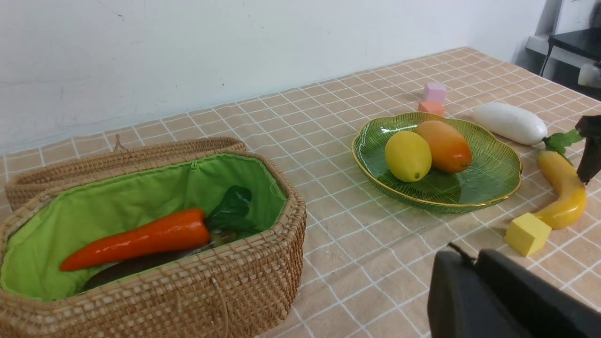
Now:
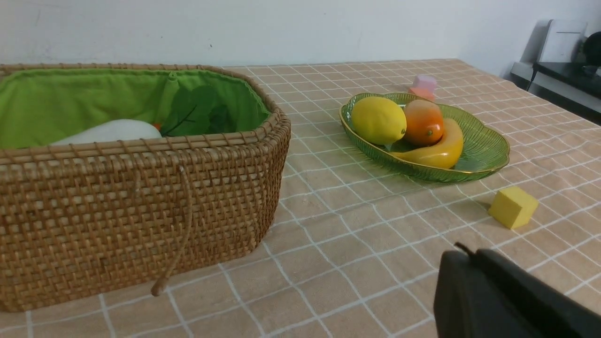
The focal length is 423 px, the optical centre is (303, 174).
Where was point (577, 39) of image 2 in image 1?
[594, 2]
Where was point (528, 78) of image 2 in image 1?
[545, 52]
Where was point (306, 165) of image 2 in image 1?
[326, 211]
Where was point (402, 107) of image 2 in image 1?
[414, 129]
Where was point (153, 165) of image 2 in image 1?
[189, 283]
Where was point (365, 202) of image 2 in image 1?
[384, 246]
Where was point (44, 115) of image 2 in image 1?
[87, 221]
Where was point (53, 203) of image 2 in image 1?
[112, 330]
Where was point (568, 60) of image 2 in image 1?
[586, 26]
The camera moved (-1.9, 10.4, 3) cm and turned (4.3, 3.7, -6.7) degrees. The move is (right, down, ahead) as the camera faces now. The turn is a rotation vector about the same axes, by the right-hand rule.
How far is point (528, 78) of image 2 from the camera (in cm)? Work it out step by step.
In image 1: (545, 52)
Lens distortion: small
Corrected for the turn = (545, 52) rotated by (-4.3, -3.7, 6.7) degrees = (517, 115)
Disparity in y = 115 - 78 = 37 px
Pixels from centre = 115 - 174 = -59 px
Depth = (focal length * move down - pixels from centre * move ahead) / disparity = (423 * 10.4 - (-59) * 3) / 37 = (4399.2 - (-177)) / 37 = 4576.2 / 37 = 123.7 cm
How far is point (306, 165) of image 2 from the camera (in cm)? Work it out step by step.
In image 1: (326, 211)
Lens distortion: small
Corrected for the turn = (326, 211) rotated by (-4.3, -3.7, 6.7) degrees = (292, 244)
Disparity in y = 244 - 165 = 79 px
Pixels from centre = 244 - 174 = 70 px
Depth = (focal length * move down - pixels from centre * move ahead) / disparity = (423 * 10.4 - 70 * 3) / 79 = (4399.2 - 210) / 79 = 4189.2 / 79 = 53.0 cm
